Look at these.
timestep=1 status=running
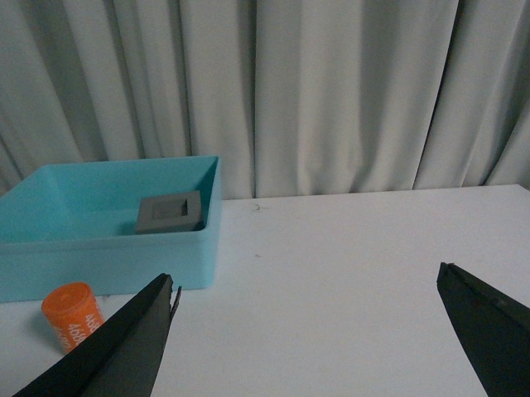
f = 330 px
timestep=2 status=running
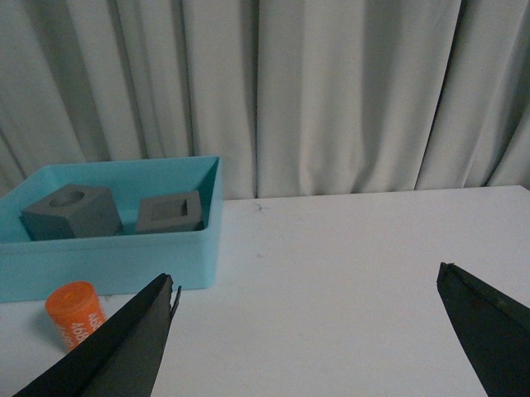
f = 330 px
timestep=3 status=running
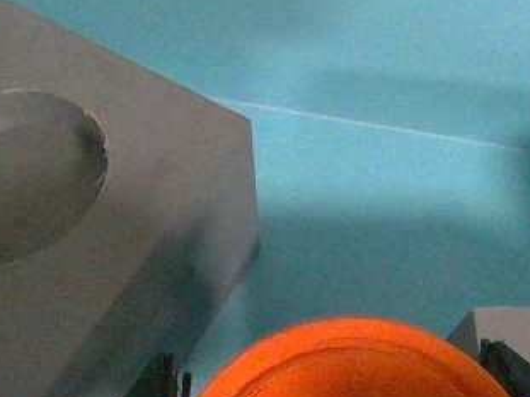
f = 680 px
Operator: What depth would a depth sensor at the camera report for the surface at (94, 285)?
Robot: 156 mm.
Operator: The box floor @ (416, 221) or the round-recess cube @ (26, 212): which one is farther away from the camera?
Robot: The box floor.
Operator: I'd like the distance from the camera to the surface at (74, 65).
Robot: 190 mm.
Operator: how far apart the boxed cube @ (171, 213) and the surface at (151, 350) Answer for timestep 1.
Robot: 401 mm.
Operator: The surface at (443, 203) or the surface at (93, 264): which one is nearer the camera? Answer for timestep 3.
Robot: The surface at (93, 264).
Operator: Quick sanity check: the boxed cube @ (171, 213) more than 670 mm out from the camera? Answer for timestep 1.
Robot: No.
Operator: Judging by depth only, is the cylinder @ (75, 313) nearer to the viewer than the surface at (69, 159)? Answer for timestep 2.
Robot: Yes.
